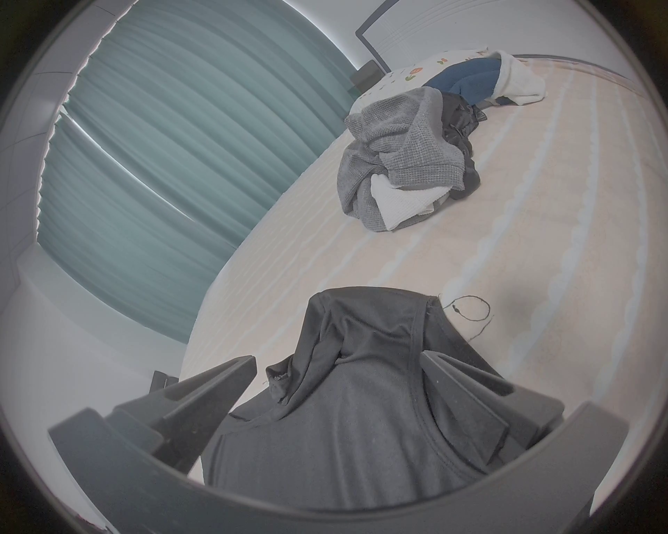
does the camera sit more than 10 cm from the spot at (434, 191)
yes
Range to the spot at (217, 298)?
81.1 cm
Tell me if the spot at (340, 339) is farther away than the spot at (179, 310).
no
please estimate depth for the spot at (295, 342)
25.1 cm
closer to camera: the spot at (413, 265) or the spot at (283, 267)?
the spot at (413, 265)
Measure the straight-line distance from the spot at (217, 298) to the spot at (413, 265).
93.6 cm
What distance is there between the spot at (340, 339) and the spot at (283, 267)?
28.4 cm
